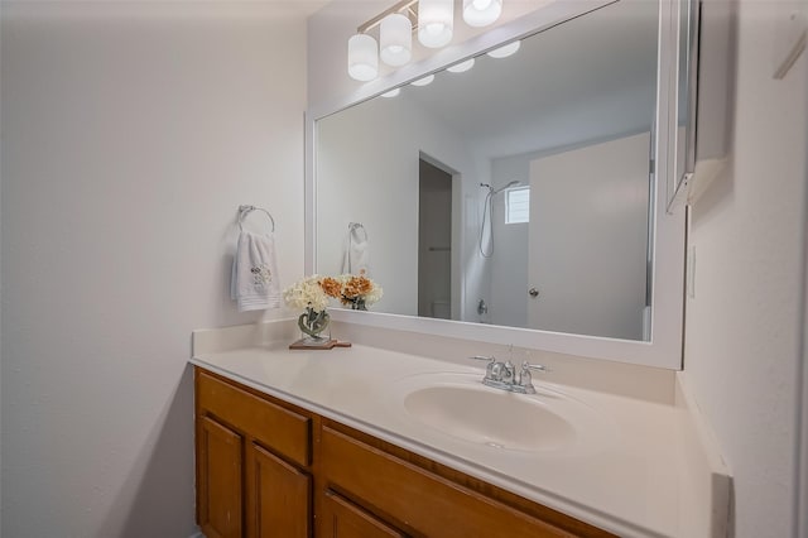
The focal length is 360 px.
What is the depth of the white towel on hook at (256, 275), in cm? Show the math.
Edge pixels: (247, 230), (256, 310)
Physical size: about 34.1 cm
Apparent size = sqrt((256 - 247)^2 + (310 - 230)^2) = 81 px
Depth = focal length * physical size / apparent size = 360 * 34.1 / 81 = 151.6 cm
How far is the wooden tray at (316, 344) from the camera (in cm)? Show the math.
Edge pixels: (289, 345), (352, 344)
Physical size: about 26.7 cm
Apparent size = sqrt((352 - 289)^2 + (345 - 344)^2) = 63 px
Depth = focal length * physical size / apparent size = 360 * 26.7 / 63 = 152.6 cm
